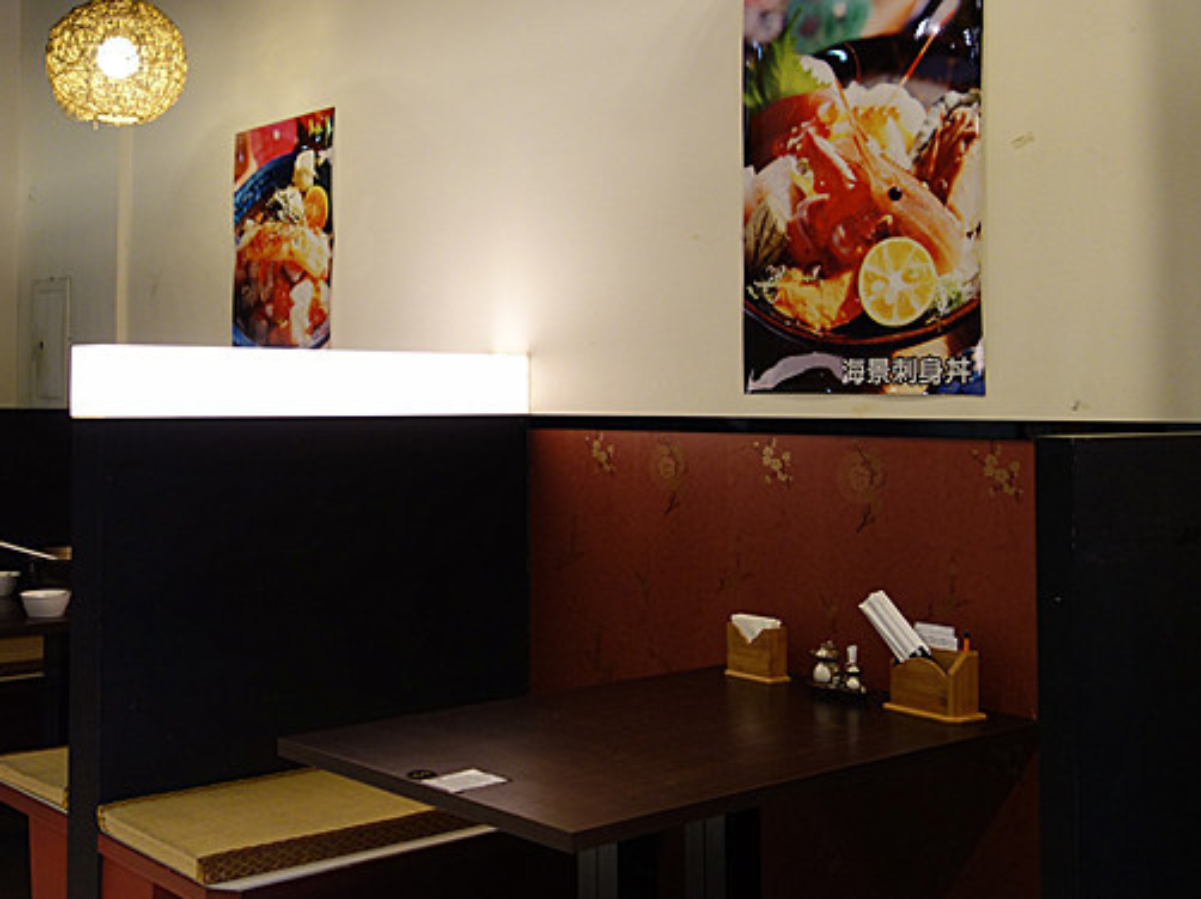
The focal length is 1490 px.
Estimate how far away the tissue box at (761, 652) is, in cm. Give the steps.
Edge pixels: (757, 614), (757, 681)
True size ≈ 14.4 cm
Size in pixels = 681 − 614 = 67 px
Distance from the camera = focal length × true size / size in pixels = 1490 × 14.4 / 67 = 320.2 cm
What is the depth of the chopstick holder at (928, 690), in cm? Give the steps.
Edge pixels: (889, 687), (980, 687)
True size ≈ 17.5 cm
Size in pixels = 980 − 889 = 91 px
Distance from the camera = focal length × true size / size in pixels = 1490 × 17.5 / 91 = 286.5 cm
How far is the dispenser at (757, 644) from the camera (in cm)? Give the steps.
Edge pixels: (757, 614), (757, 681)
True size ≈ 14.4 cm
Size in pixels = 681 − 614 = 67 px
Distance from the camera = focal length × true size / size in pixels = 1490 × 14.4 / 67 = 320.2 cm
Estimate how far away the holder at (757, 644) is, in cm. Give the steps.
Edge pixels: (756, 614), (756, 681)
True size ≈ 14.4 cm
Size in pixels = 681 − 614 = 67 px
Distance from the camera = focal length × true size / size in pixels = 1490 × 14.4 / 67 = 320.2 cm
